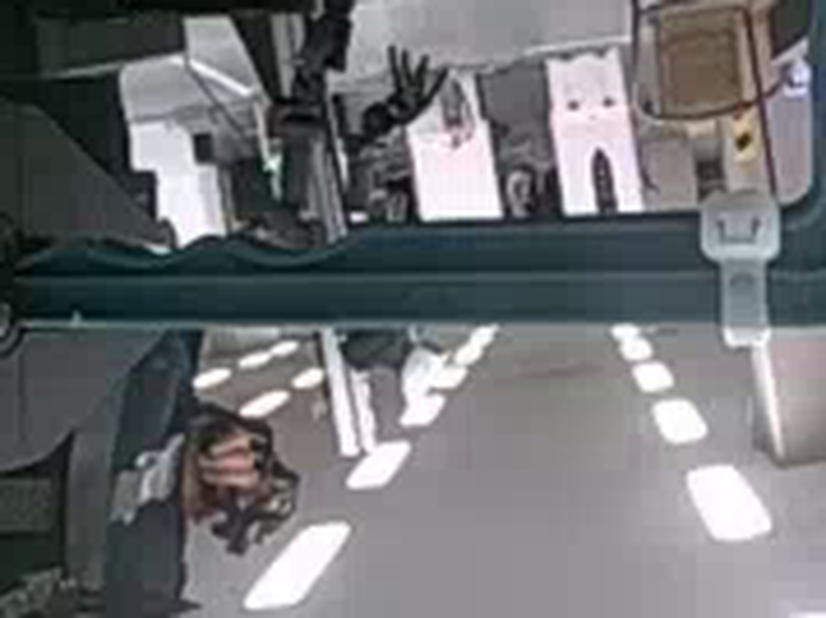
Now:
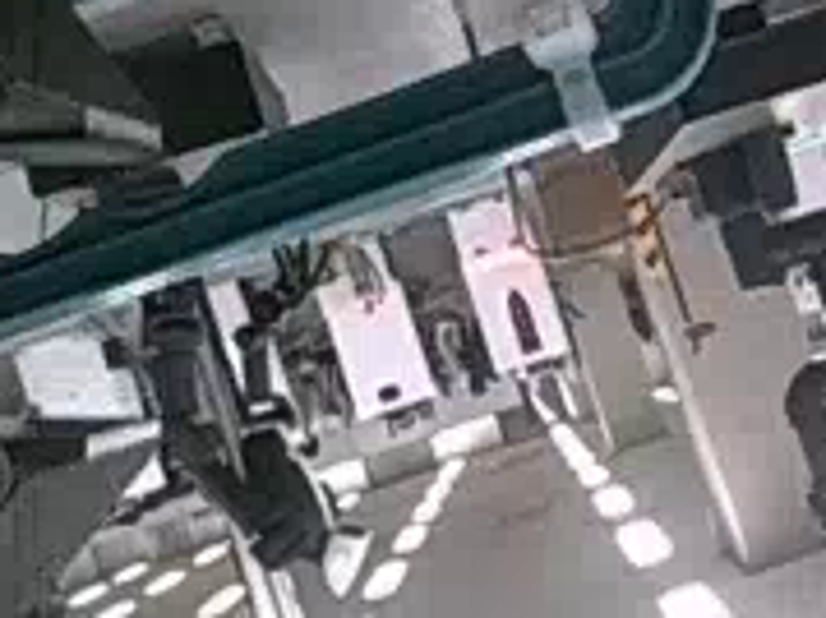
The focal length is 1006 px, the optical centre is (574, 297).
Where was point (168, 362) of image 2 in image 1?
[289, 153]
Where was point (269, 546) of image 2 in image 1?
[355, 349]
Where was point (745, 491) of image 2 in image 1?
[791, 388]
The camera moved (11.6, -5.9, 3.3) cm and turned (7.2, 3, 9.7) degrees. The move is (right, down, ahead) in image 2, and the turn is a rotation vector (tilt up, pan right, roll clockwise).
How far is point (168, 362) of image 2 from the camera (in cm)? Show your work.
In image 1: (289, 153)
Lens distortion: small
With the camera's turn undone = (289, 153) rotated by (-7.2, -3, -9.7) degrees = (224, 333)
Disparity in x = 224 − 168 = 56 px
Pixels from centre = 224 − 574 = -350 px
Depth = (focal length × move right − pixels from centre × move ahead) ÷ disparity = (1006 × 11.6 − (-350) × 3.3) ÷ 56 = (11669.6 − (-1155)) ÷ 56 = 12824.6 ÷ 56 = 229.0 cm
